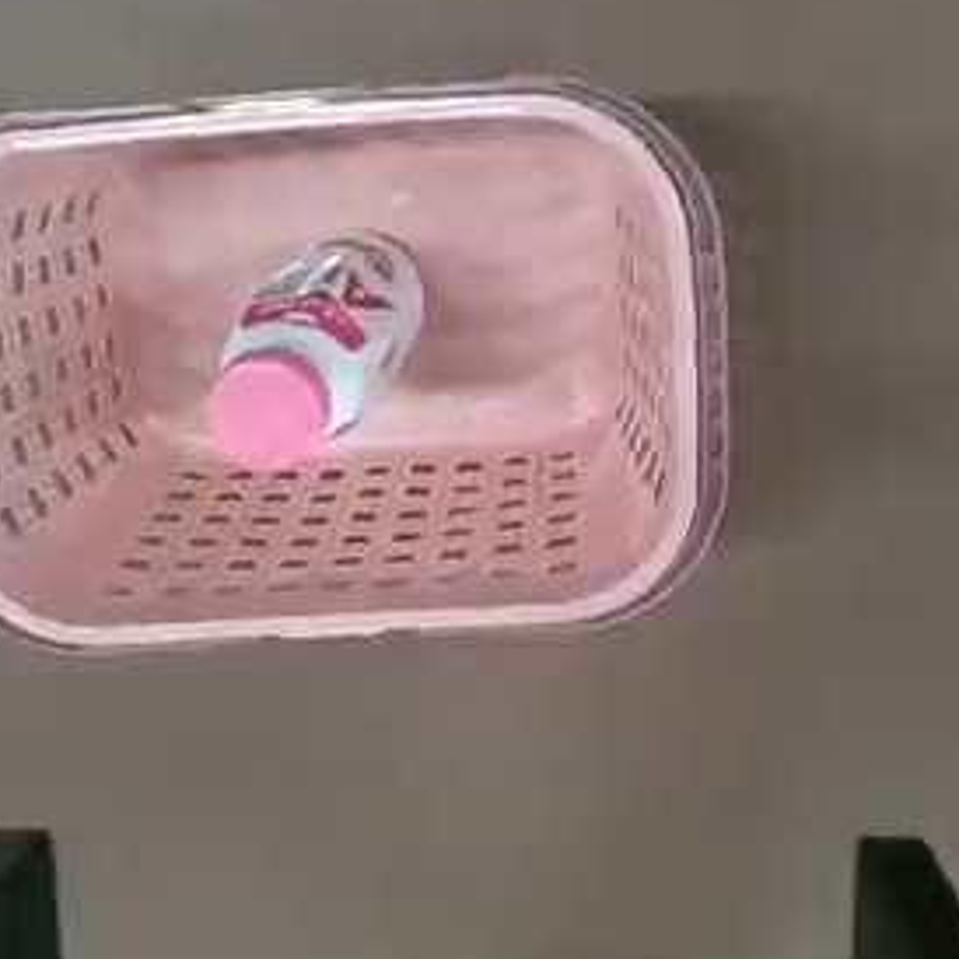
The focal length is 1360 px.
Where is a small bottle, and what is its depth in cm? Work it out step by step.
Pixel: (334, 323)
Endpoints: (258, 294), (367, 403)
Size in the image = sqrt((367 - 258)**2 + (403 - 294)**2) = 154 px
Actual size ~ 5.9 cm
Depth = focal length * actual size / size in the image = 1360 * 5.9 / 154 = 52.1 cm
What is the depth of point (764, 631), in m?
0.685
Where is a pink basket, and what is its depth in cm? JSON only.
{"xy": [61, 257], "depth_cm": 58.4}
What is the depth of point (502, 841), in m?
0.719
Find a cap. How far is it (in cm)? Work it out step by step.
Pixel: (264, 411)
Endpoints: (208, 409), (330, 409)
Size in the image = 330 - 208 = 122 px
Actual size ~ 4.0 cm
Depth = focal length * actual size / size in the image = 1360 * 4.0 / 122 = 44.6 cm
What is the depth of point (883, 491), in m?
0.665
